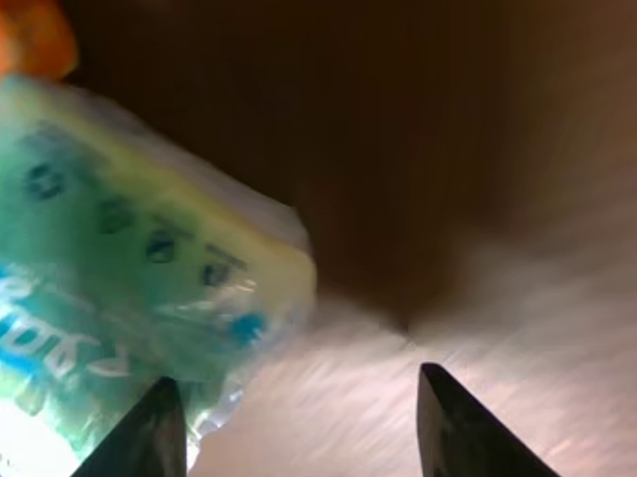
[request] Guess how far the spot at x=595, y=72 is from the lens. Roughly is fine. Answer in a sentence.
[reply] Relative to the camera, the spot at x=595, y=72 sits at a depth of 95 mm.
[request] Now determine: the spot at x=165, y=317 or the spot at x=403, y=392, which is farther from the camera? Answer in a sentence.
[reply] Of the spot at x=165, y=317 and the spot at x=403, y=392, the one farther from the camera is the spot at x=403, y=392.
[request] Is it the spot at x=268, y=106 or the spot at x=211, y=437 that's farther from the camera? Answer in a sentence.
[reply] From the camera's viewpoint, the farther of the spot at x=268, y=106 and the spot at x=211, y=437 is the spot at x=211, y=437.
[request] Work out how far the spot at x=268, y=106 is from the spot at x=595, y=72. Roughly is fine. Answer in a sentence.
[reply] A string stretched from the spot at x=268, y=106 to the spot at x=595, y=72 would measure 53 mm.
